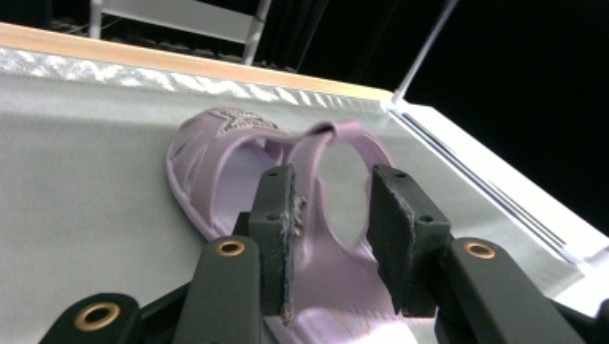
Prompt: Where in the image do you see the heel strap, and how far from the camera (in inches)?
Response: x=340, y=135, 5.1 inches

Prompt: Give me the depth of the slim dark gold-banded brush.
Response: I can't spot any slim dark gold-banded brush.

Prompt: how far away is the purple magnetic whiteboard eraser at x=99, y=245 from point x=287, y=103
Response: I can't tell, because I don't see any purple magnetic whiteboard eraser.

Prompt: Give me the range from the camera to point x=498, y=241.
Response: 10.7 inches

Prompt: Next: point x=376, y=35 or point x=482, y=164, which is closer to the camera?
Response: Point x=482, y=164

